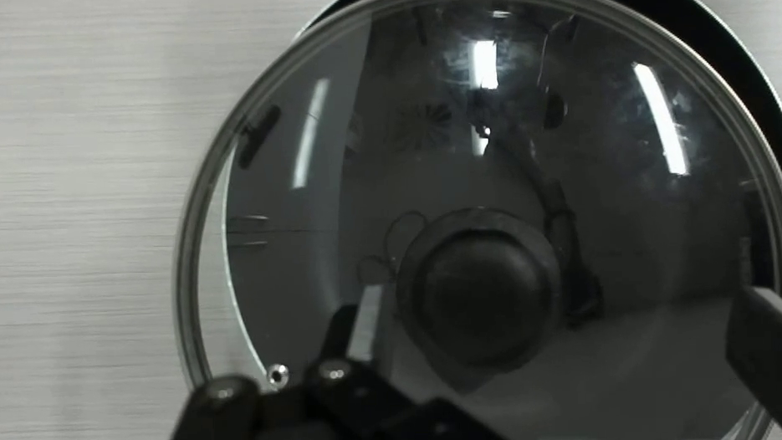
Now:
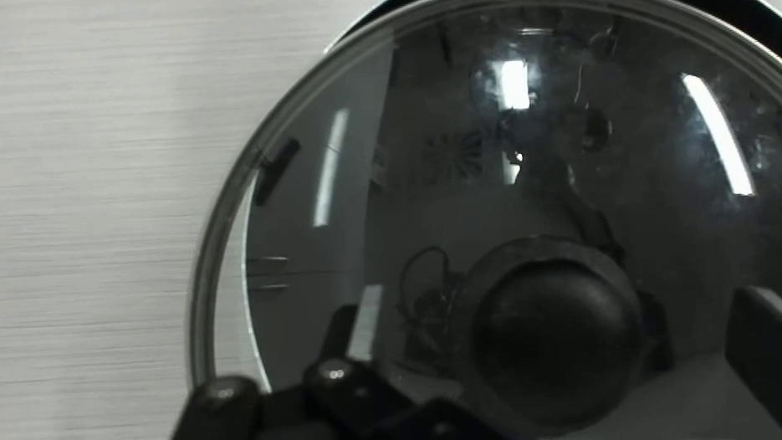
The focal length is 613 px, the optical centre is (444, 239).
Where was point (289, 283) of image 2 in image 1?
[265, 241]
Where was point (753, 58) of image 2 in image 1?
[673, 53]
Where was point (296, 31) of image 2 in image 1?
[278, 5]
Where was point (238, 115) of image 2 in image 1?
[224, 84]
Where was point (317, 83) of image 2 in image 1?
[291, 64]
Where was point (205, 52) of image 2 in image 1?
[193, 22]
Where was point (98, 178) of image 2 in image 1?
[93, 140]
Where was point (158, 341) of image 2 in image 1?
[150, 291]
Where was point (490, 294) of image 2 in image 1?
[432, 253]
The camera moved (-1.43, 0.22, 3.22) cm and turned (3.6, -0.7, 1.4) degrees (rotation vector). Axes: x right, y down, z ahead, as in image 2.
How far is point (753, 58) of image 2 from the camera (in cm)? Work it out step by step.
In image 1: (673, 53)
Lens distortion: small
Corrected for the turn = (673, 53) rotated by (-3.6, 0.7, -1.4) degrees = (673, 88)
Disparity in x = 673 - 753 = -80 px
Pixels from centre = 673 - 444 = 229 px
Depth = (focal length × move right - pixels from centre × move ahead) / disparity = (613 × (-1.43) - 229 × 3.22) / (-80) = (-876.59 - 737.38) / (-80) = -1613.97 / (-80) = 20.2 cm
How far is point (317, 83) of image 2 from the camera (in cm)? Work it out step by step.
In image 1: (291, 64)
Lens distortion: small
Corrected for the turn = (291, 64) rotated by (-3.6, 0.7, -1.4) degrees = (298, 109)
Disparity in y = 109 - 83 = 26 px
Pixels from centre = 109 - 239 = -130 px
Depth = (focal length × move down - pixels from centre × move ahead) / disparity = (613 × 0.22 - (-130) × 3.22) / 26 = (134.86 - (-418.6)) / 26 = 553.46 / 26 = 21.3 cm
